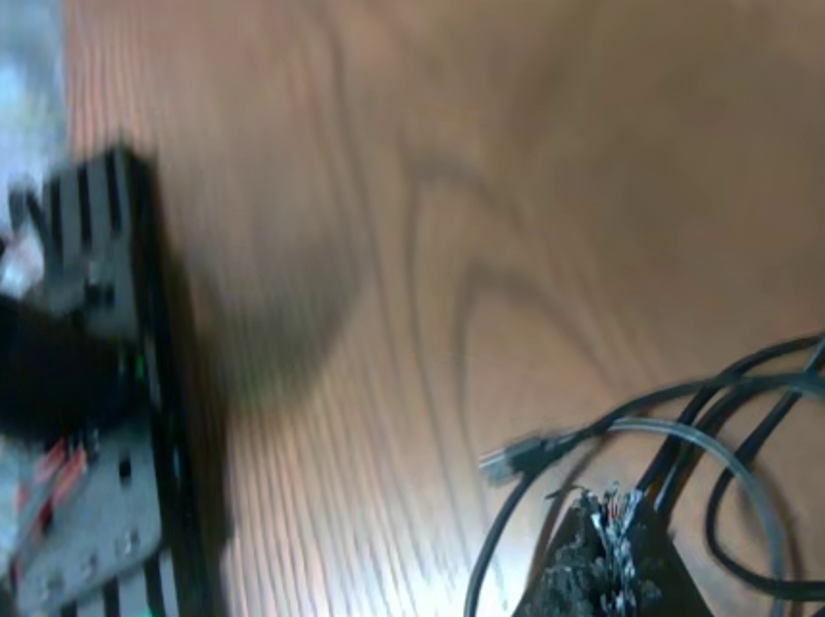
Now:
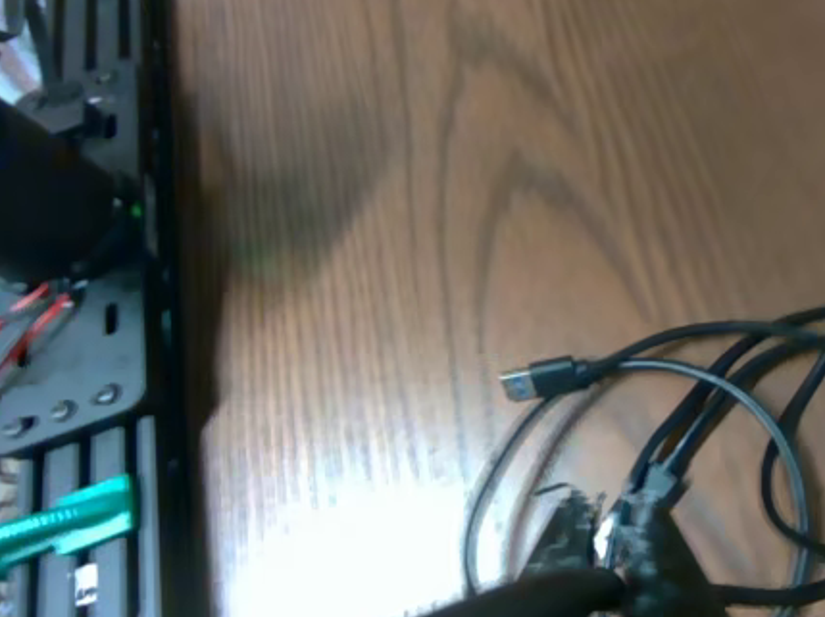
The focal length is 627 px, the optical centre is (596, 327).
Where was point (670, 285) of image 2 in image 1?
[629, 353]
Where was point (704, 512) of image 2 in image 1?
[688, 557]
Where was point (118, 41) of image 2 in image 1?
[110, 221]
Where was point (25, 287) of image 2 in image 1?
[44, 448]
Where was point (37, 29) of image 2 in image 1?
[39, 225]
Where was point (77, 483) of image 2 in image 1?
out of view
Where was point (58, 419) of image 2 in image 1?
[86, 578]
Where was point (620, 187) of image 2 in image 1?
[571, 272]
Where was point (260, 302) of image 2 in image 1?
[261, 431]
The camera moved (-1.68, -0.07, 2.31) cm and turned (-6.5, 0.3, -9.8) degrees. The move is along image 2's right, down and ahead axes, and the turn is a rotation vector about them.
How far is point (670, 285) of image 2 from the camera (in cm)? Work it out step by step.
In image 1: (629, 353)
Lens distortion: small
Without the rotation = (629, 353) rotated by (6.5, -0.3, 9.8) degrees = (627, 287)
Shift in x = 627 - 670 = -43 px
Pixels from centre = 627 - 596 = 31 px
Depth = (focal length * move right - pixels from centre * move ahead) / shift = (627 * (-1.68) - 31 * 2.31) / (-43) = (-1053.36 - 71.61) / (-43) = -1124.97 / (-43) = 26.2 cm
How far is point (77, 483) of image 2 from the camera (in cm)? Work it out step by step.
In image 1: out of view, so can't triangulate
Depth: about 24.6 cm
